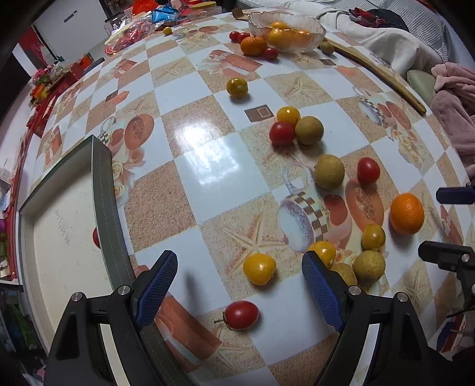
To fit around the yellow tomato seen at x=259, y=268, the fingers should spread 0.9 in.
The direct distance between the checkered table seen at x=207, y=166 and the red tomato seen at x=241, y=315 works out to 4.7 in.
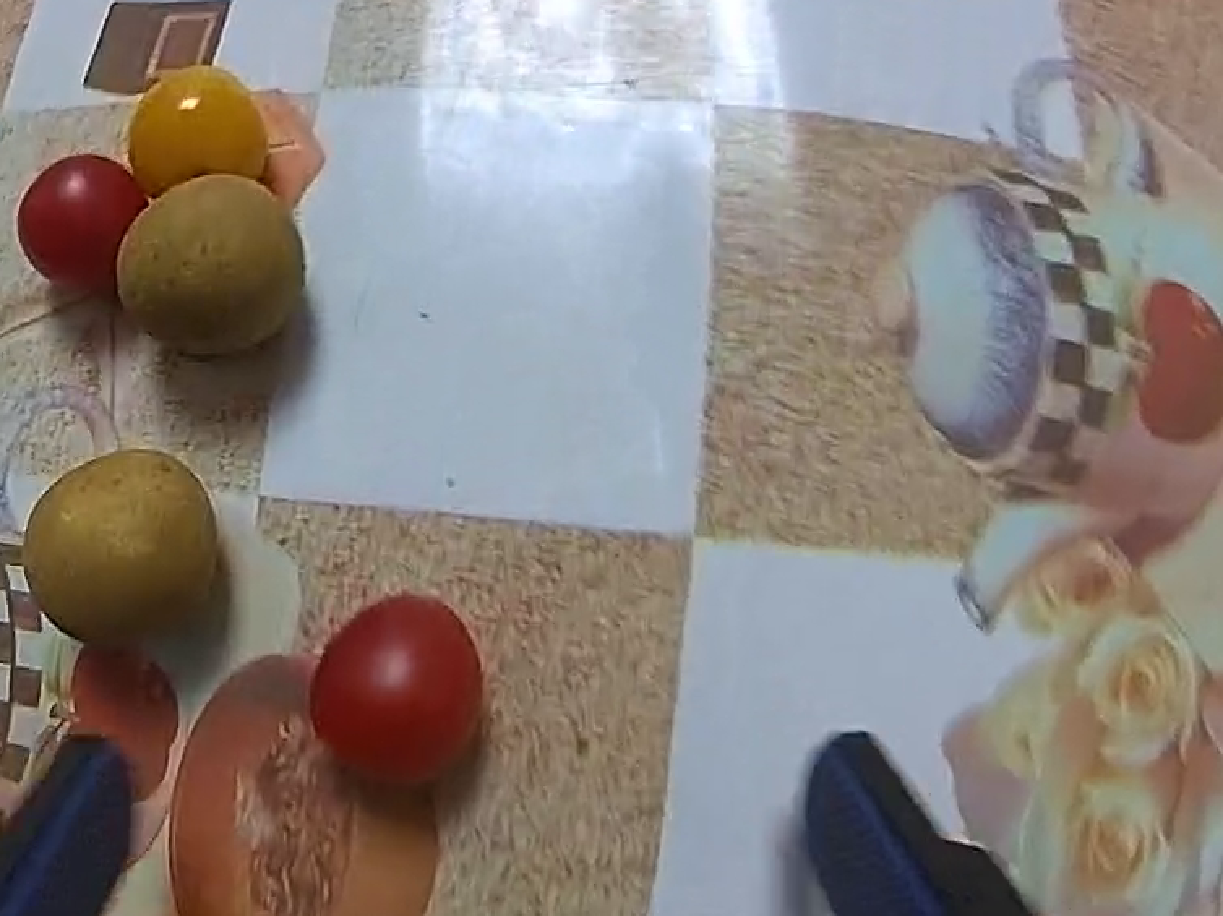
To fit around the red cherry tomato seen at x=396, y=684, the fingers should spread 0.9 in.
